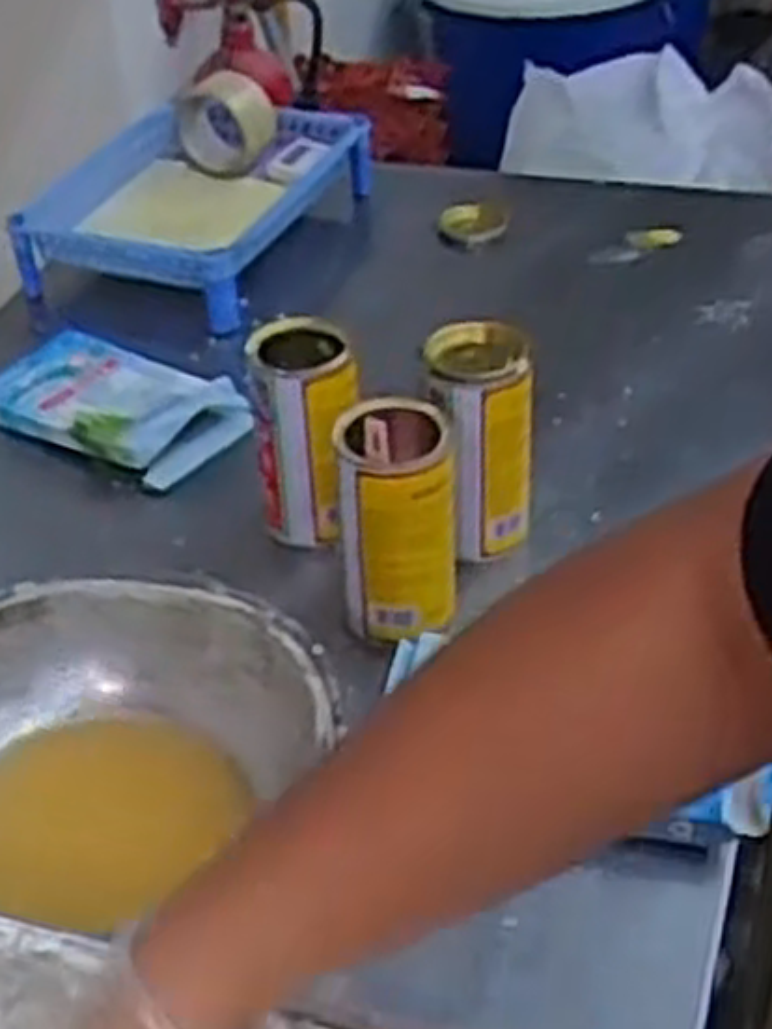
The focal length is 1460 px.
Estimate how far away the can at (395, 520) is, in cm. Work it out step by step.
Endpoints: (388, 396), (404, 639)
Actual size ≈ 15.0 cm
Size in the image = sqrt((404 - 388)^2 + (639 - 396)^2) = 244 px
Depth = focal length * actual size / size in the image = 1460 * 15.0 / 244 = 89.8 cm
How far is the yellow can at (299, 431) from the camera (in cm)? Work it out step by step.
Endpoints: (294, 315), (328, 546)
Actual size ≈ 15.6 cm
Size in the image = sqrt((328 - 294)^2 + (546 - 315)^2) = 233 px
Depth = focal length * actual size / size in the image = 1460 * 15.6 / 233 = 97.8 cm
